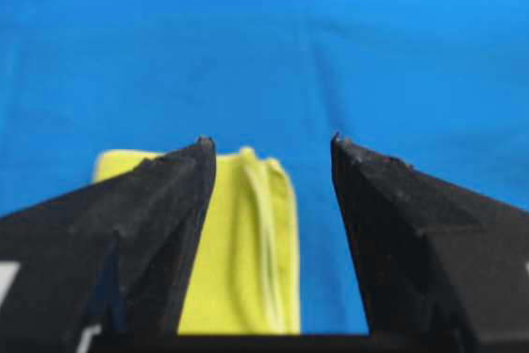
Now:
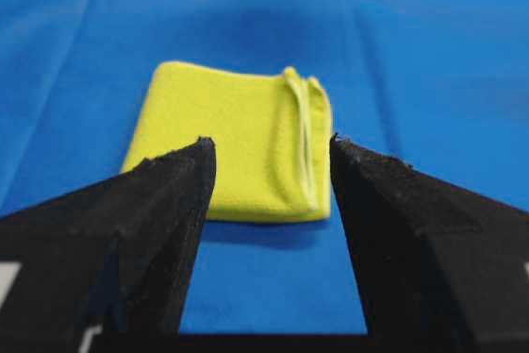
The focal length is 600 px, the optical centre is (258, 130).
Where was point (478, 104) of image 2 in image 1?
[453, 167]
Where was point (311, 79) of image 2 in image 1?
[271, 161]
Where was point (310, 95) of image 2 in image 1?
[271, 180]
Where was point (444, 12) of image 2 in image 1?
[411, 42]
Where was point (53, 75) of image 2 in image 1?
out of view
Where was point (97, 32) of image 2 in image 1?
[28, 101]
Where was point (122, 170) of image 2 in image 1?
hidden
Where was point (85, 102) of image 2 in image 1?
[21, 203]
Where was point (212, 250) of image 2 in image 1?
out of view
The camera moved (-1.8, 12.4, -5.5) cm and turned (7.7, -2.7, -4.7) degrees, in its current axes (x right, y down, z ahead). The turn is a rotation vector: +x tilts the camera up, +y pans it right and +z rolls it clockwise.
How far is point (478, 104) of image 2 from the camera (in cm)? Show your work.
In image 1: (453, 167)
Lens distortion: small
Corrected for the turn = (453, 167) rotated by (-7.7, 2.7, 4.7) degrees = (482, 268)
Parallax in y = 268 - 104 = 164 px
Pixels from centre = 268 - 130 = 138 px
Depth = (focal length * move down - pixels from centre * move ahead) / parallax = (600 * 12.4 - 138 * (-5.5)) / 164 = (7440 - (-759)) / 164 = 8199 / 164 = 50.0 cm
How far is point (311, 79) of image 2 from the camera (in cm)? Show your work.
In image 1: (271, 161)
Lens distortion: small
Corrected for the turn = (271, 161) rotated by (-7.7, 2.7, 4.7) degrees = (294, 245)
Parallax in y = 245 - 79 = 166 px
Pixels from centre = 245 - 130 = 115 px
Depth = (focal length * move down - pixels from centre * move ahead) / parallax = (600 * 12.4 - 115 * (-5.5)) / 166 = (7440 - (-632.5)) / 166 = 8072.5 / 166 = 48.6 cm
